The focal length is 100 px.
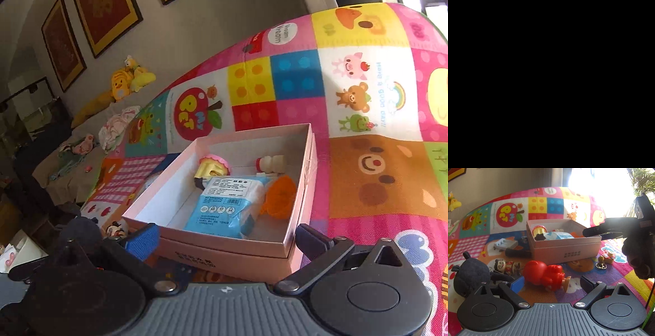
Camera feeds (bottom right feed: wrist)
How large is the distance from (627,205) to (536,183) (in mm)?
1656

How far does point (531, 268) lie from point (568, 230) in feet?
0.991

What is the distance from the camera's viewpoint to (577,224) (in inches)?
14.21

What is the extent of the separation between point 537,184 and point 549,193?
75.2 cm

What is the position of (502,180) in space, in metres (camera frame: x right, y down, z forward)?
(-0.632, -0.932, 0.860)

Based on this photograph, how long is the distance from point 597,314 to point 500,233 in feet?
1.576

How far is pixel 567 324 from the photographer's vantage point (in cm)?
4.1

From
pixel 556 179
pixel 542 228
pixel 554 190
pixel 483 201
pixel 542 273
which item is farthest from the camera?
pixel 483 201

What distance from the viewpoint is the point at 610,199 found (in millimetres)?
1714

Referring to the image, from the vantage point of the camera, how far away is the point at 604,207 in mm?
608

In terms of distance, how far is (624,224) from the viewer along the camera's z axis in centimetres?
12.5

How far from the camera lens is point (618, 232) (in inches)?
5.63

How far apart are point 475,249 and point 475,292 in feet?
1.032

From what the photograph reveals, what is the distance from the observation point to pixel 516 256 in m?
0.260

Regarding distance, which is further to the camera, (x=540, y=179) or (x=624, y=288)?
(x=540, y=179)

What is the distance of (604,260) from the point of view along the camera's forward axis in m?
0.263

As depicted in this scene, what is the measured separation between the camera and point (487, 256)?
0.850ft

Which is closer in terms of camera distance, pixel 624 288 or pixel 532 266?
pixel 624 288

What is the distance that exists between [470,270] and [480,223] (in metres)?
0.381

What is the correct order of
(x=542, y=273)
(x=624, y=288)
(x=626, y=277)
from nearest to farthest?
(x=624, y=288)
(x=542, y=273)
(x=626, y=277)

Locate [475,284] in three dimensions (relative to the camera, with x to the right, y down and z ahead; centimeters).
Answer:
(-12.2, 5.0, 11.5)

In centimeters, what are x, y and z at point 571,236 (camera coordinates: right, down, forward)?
(6.2, -5.4, 29.7)

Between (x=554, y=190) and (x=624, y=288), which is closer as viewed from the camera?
(x=624, y=288)
